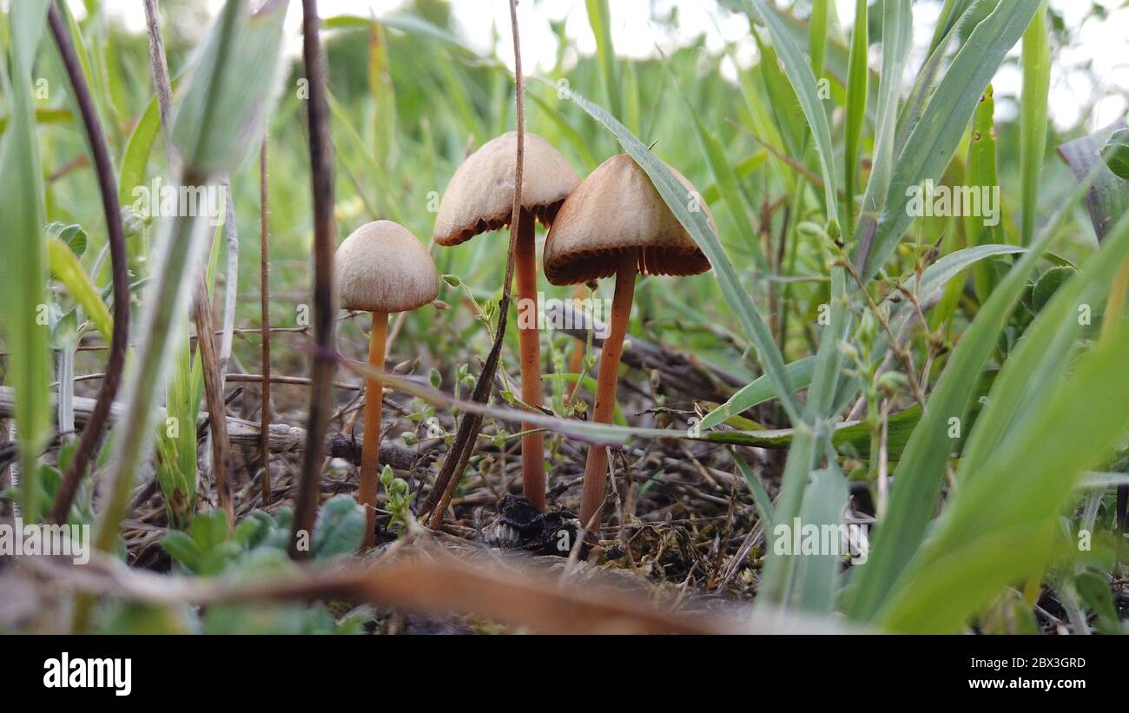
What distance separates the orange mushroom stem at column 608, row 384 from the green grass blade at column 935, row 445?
roughly 0.076 m
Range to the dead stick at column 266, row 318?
Roughly 0.196 m.
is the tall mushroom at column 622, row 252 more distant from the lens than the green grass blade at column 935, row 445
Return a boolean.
True
